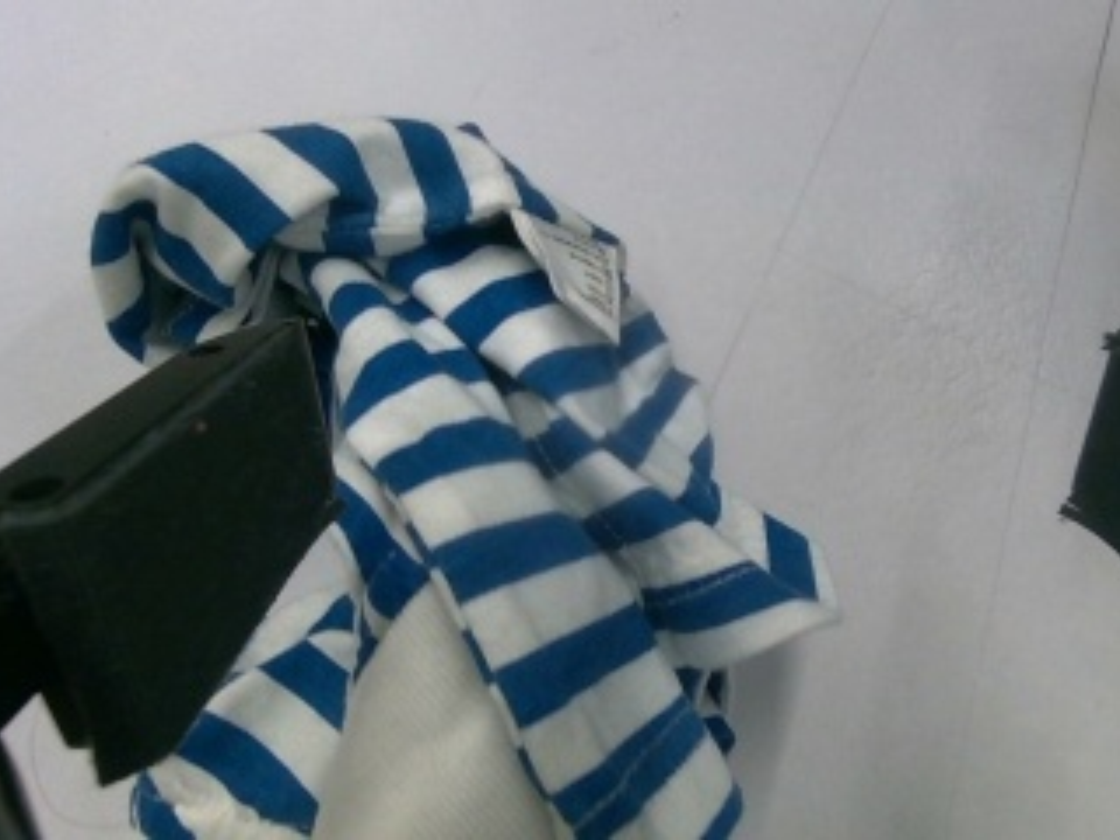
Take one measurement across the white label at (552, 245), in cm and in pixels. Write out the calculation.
True size ≈ 2.9 cm
Opposite edges: (511, 213), (621, 299)
Apparent size = √((621 - 511)² + (299 - 213)²) = 140 px
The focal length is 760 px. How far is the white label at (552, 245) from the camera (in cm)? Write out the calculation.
Depth = focal length · true size / apparent size = 760 · 2.9 / 140 = 15.7 cm
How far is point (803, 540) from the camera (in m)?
0.164
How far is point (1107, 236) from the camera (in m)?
0.277
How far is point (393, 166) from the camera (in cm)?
14.7
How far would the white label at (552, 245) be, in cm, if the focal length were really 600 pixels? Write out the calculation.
Depth = focal length · true size / apparent size = 600 · 2.9 / 140 = 12.4 cm
